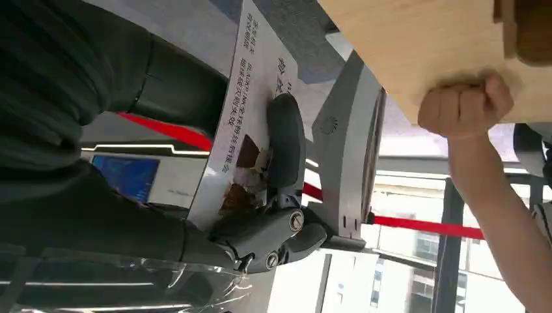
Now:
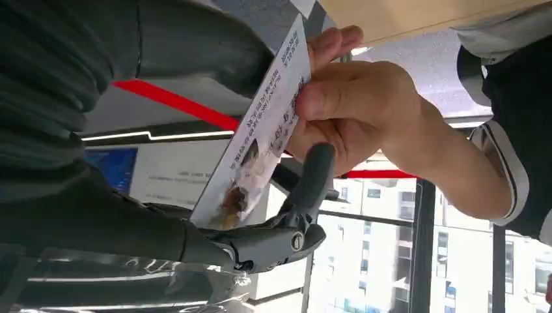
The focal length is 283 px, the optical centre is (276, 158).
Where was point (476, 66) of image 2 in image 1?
[536, 143]
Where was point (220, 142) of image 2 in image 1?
hidden
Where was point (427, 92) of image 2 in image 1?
hidden
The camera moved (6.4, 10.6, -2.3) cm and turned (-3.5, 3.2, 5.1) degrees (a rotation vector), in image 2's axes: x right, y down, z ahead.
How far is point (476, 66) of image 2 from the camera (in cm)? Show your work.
In image 1: (536, 143)
Lens distortion: small
With the camera's turn undone = (536, 143) rotated by (3.5, -3.2, -5.1) degrees = (507, 105)
Parallax in y = 105 − 66 = 39 px
Pixels from centre = 105 − 158 = -53 px
Depth = (focal length × move down − pixels from centre × move ahead) / parallax = (283 × 10.6 − (-53) × (-2.3)) / 39 = (2999.8 − 121.9) / 39 = 2877.9 / 39 = 73.8 cm
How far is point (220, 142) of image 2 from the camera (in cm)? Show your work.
In image 1: hidden, so can't triangulate
Estimated depth ≈ 417.4 cm
